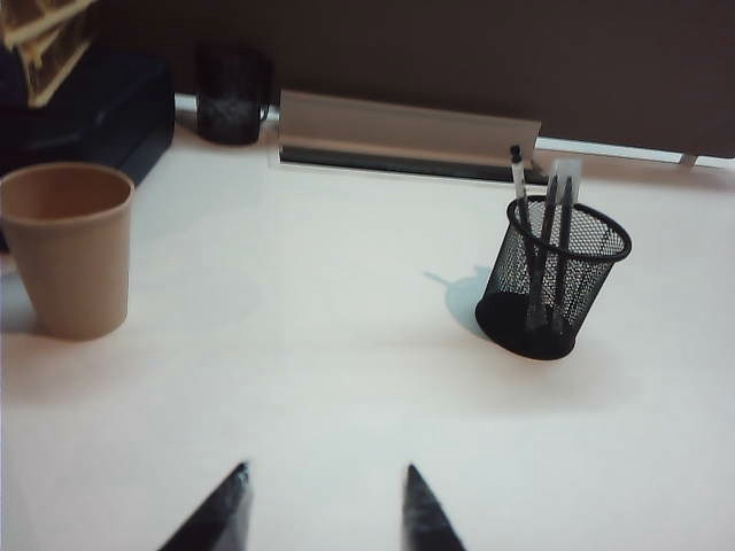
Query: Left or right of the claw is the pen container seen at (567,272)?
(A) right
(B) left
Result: A
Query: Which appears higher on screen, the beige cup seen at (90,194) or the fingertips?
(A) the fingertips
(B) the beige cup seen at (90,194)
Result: B
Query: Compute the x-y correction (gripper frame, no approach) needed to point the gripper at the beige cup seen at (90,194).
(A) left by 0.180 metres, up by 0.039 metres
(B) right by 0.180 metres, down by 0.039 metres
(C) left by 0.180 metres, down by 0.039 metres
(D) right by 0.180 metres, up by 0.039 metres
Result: C
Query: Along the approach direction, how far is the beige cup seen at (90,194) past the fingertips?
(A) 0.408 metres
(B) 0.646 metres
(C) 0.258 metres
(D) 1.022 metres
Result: C
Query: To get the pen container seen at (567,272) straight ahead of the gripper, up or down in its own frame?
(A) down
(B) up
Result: A
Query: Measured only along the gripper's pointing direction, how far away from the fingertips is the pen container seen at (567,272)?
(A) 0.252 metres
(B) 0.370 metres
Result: A
